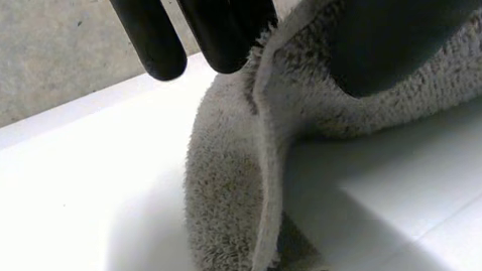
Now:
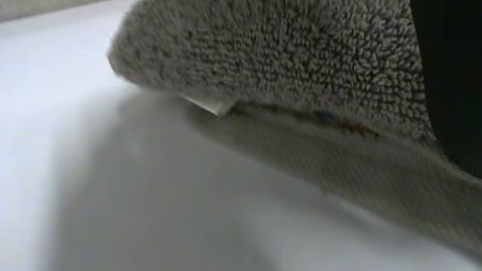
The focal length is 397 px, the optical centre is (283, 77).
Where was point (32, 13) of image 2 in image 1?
[140, 71]
